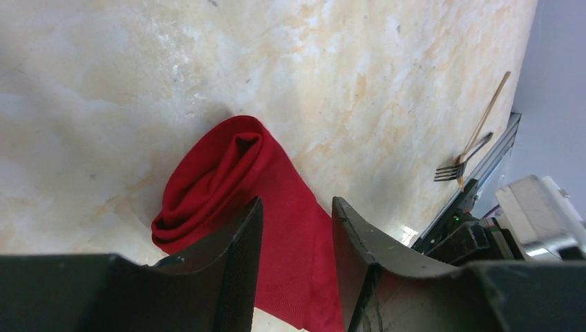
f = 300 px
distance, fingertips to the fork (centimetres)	32.7
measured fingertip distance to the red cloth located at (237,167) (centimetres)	3.5
